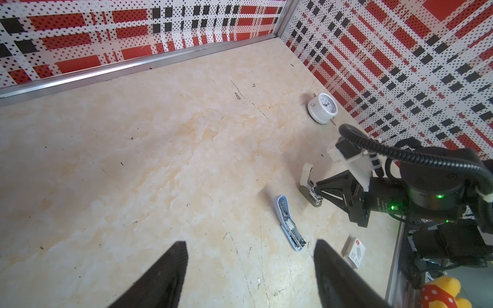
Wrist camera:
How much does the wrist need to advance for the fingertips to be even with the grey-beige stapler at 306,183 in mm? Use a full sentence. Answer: The remaining forward travel before the fingers are even with the grey-beige stapler at 306,183 is 257 millimetres.
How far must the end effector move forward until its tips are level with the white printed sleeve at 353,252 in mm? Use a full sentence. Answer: Ignoring sideways offset, the white printed sleeve at 353,252 is ahead of the fingertips along the gripper's axis by 183 millimetres.
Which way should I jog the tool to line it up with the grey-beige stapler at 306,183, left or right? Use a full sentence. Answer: The side of the gripper that the grey-beige stapler at 306,183 is on is the right.
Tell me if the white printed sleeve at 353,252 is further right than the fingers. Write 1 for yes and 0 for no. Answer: 1
